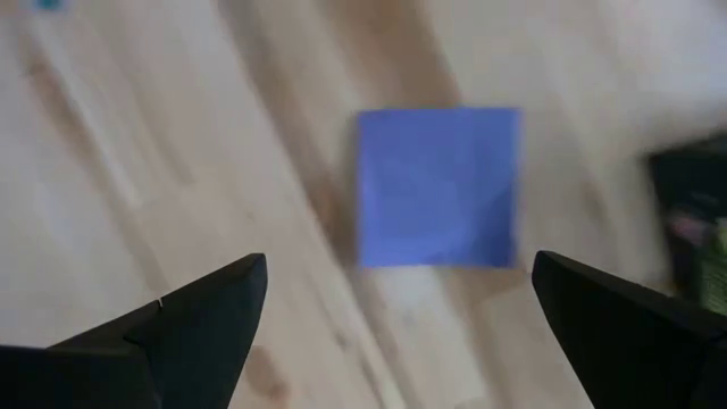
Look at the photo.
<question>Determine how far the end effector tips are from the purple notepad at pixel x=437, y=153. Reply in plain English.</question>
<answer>The distance from the fingertips to the purple notepad at pixel x=437, y=153 is 81 mm.</answer>
